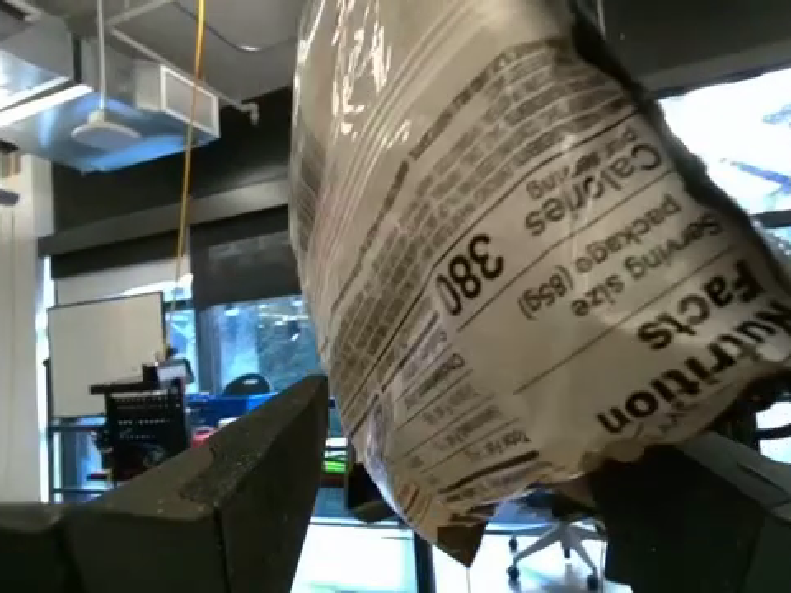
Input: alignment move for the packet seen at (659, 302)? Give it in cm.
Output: Right by 2.3 centimetres, up by 3.2 centimetres
